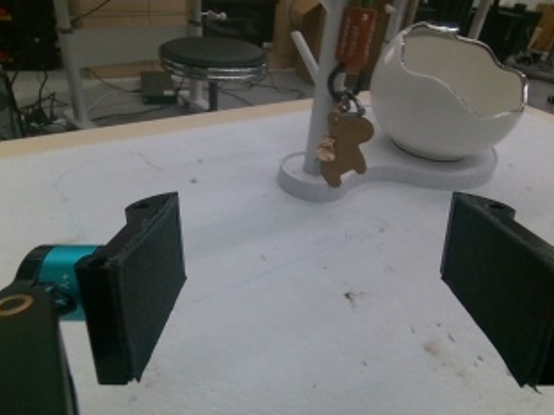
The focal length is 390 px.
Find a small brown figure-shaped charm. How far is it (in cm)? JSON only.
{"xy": [350, 129], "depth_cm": 26.7}
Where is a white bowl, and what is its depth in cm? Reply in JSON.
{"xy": [448, 97], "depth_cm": 29.6}
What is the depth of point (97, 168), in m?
0.30
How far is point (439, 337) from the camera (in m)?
0.20
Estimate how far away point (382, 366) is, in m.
0.19
